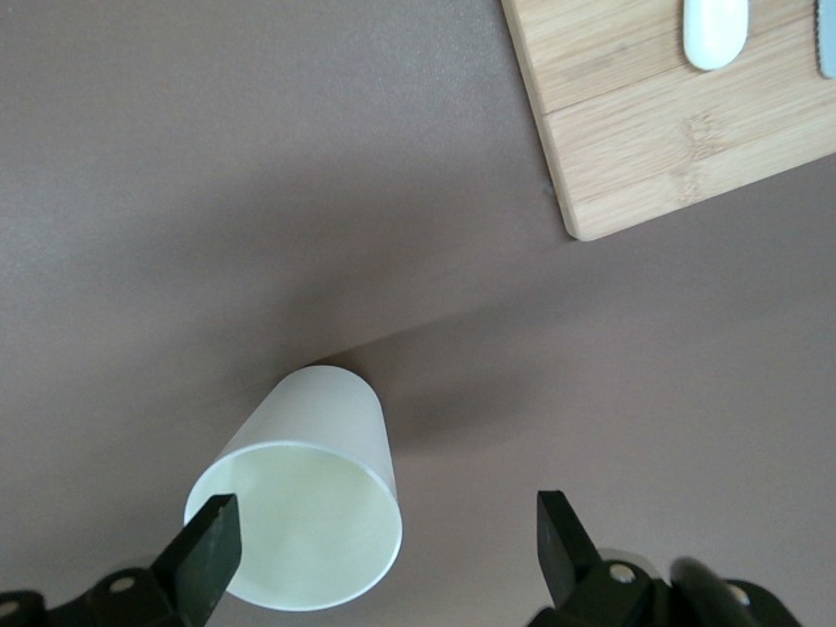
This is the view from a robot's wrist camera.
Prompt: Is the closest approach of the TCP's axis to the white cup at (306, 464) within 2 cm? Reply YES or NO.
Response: NO.

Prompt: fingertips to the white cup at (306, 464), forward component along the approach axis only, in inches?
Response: 3.1

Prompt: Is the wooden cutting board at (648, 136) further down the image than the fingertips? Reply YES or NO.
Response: NO.

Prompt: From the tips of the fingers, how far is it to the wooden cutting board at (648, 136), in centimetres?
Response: 16.9

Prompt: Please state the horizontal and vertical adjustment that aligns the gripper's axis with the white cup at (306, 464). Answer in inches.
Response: left by 1.7; down by 0.9

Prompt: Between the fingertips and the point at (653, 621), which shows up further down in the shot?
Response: The point at (653, 621).

